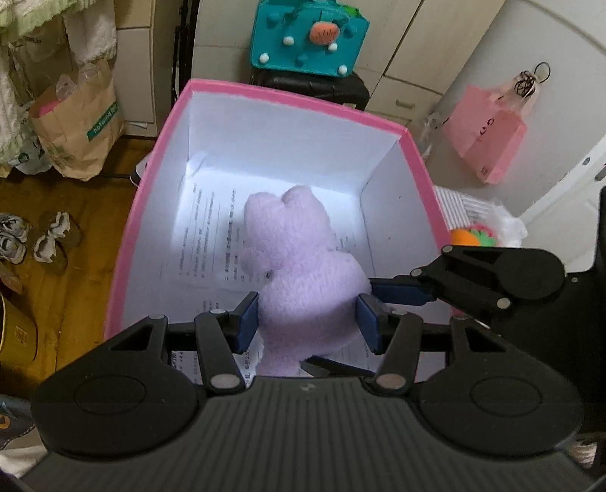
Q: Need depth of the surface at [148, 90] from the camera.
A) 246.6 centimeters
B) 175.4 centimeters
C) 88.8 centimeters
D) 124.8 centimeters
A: C
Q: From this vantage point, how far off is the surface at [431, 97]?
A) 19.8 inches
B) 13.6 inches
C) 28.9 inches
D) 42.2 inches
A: D
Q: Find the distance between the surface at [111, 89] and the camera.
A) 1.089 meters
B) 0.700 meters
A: B
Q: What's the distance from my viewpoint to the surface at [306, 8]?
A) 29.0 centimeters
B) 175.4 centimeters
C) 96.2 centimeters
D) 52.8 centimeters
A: D
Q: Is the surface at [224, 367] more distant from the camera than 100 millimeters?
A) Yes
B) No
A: B
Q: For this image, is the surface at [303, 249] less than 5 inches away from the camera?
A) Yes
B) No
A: B
